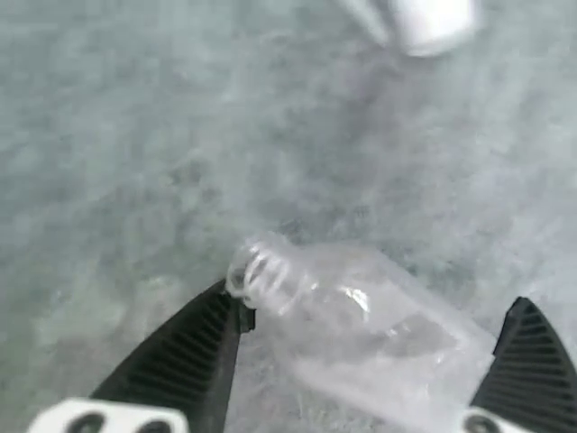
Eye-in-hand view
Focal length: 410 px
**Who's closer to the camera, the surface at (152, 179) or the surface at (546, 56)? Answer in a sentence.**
Looking at the surface at (152, 179) and the surface at (546, 56), the camera sits closer to the surface at (152, 179).

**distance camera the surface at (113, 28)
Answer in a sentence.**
The camera sees the surface at (113, 28) at a depth of 4 inches.

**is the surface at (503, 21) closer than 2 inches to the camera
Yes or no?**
No

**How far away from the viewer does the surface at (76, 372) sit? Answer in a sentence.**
Relative to the camera, the surface at (76, 372) sits at a depth of 5 inches.

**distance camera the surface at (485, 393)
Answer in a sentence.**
Relative to the camera, the surface at (485, 393) sits at a depth of 3 inches.

